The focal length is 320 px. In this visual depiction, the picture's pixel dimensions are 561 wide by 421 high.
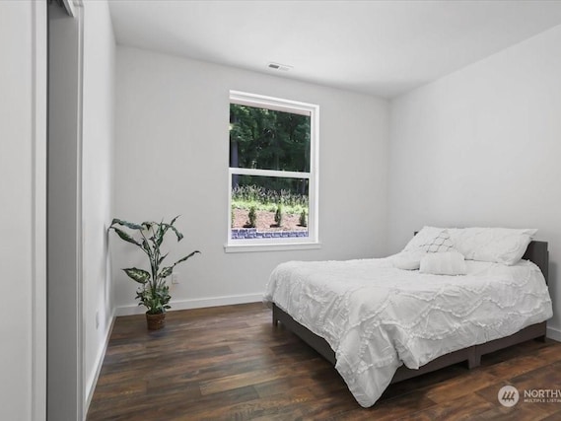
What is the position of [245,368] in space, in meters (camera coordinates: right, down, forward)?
(-0.25, 1.13, 2.34)

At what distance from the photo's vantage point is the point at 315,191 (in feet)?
14.7

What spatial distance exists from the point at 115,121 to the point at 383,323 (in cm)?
322

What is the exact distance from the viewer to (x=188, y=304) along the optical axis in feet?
12.2

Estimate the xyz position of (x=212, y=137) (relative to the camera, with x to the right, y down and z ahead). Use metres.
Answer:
(-0.80, -0.86, 3.85)

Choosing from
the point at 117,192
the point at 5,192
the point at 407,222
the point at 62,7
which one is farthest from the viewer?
the point at 407,222

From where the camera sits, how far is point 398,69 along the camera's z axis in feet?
12.7

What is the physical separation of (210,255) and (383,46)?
9.73ft

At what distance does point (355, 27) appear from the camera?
3.02 metres

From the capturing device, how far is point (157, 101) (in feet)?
11.8

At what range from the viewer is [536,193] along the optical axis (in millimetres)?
3014

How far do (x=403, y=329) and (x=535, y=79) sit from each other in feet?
9.26

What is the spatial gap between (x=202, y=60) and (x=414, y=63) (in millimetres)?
2447

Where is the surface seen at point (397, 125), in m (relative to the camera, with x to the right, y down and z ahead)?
(1.73, -1.25, 4.75)

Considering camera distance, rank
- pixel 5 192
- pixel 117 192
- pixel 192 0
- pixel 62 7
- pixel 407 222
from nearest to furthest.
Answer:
1. pixel 5 192
2. pixel 62 7
3. pixel 192 0
4. pixel 117 192
5. pixel 407 222

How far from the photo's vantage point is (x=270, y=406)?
1.88 meters

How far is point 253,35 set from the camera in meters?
3.20

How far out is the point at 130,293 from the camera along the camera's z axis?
138 inches

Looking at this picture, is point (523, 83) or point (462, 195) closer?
point (523, 83)

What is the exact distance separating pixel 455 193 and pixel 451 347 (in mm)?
2217

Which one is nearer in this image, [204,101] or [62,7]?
[62,7]

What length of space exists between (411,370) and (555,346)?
1670 millimetres
